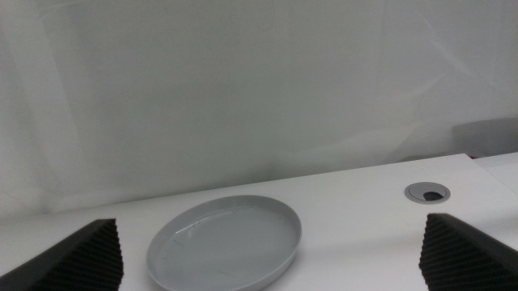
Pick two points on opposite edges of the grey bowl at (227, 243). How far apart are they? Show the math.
Actual span ≈ 18.4 cm
Opposite edges: (150, 243), (299, 243)
Apparent span = 299 - 150 = 149 px
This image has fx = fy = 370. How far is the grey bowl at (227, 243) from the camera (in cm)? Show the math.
Distance = focal length × actual span / apparent span = 370 × 18.4 / 149 = 45.7 cm
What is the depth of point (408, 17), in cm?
55.6
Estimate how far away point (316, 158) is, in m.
0.627
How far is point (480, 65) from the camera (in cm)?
60.3
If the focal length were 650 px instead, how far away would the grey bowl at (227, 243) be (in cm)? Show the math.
Distance = focal length × actual span / apparent span = 650 × 18.4 / 149 = 80.3 cm
